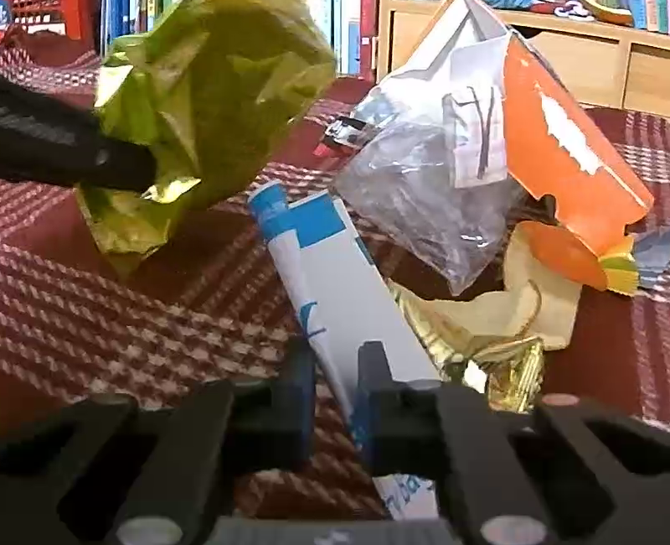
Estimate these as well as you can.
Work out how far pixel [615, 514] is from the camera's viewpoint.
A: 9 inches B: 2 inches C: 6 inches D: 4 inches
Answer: B: 2 inches
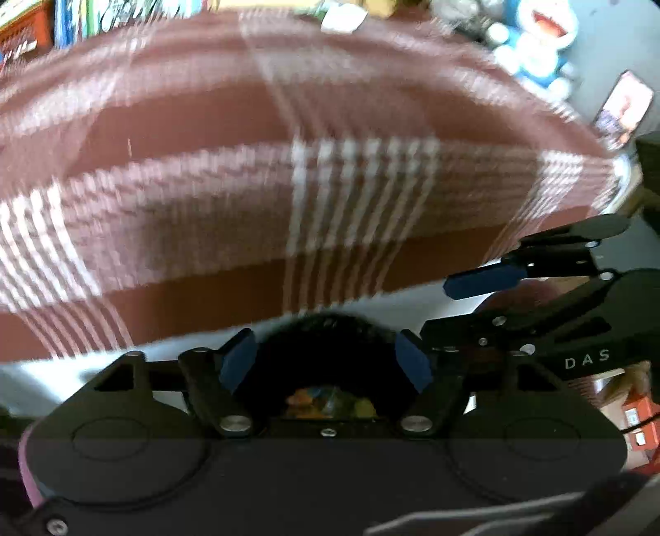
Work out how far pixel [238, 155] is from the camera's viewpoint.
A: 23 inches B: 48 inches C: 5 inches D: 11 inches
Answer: C: 5 inches
